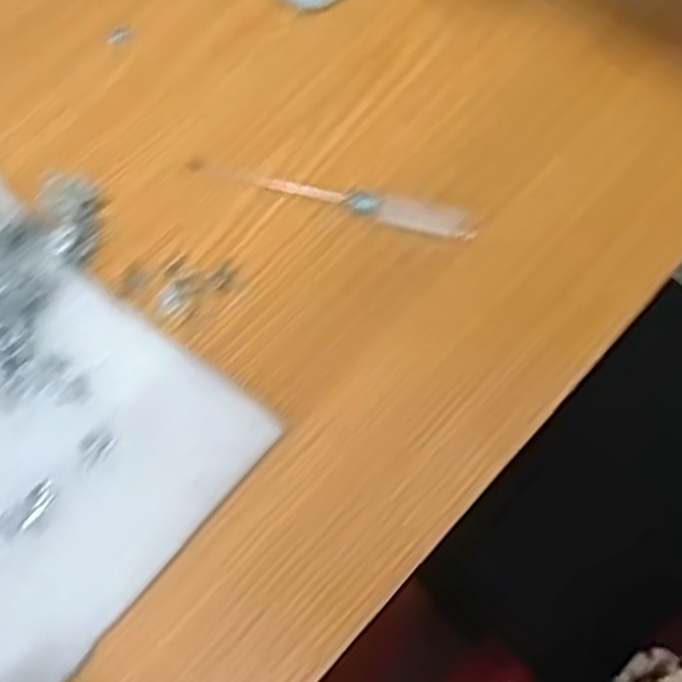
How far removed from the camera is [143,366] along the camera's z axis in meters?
0.339

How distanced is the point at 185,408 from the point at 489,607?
257mm

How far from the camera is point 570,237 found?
1.244ft

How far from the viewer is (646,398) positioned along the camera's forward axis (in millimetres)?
501

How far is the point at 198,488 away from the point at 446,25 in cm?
21.6

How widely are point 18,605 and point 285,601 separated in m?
0.091

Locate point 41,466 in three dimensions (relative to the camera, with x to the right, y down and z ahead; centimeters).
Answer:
(-10.8, 4.4, 32.9)

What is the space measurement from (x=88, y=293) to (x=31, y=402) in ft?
0.150

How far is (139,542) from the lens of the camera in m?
0.325

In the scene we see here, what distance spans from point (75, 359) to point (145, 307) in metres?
0.033

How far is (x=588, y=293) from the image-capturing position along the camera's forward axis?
1.234 ft

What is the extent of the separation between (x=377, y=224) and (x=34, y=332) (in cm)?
14.1

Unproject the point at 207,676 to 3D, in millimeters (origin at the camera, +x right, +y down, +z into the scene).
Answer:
(-46, 111, 319)

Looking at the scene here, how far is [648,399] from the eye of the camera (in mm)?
501

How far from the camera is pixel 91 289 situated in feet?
1.144

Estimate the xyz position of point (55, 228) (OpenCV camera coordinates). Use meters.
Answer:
(-0.115, -0.045, 0.358)

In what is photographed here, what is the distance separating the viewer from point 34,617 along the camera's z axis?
0.311 meters

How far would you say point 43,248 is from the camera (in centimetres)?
35.4
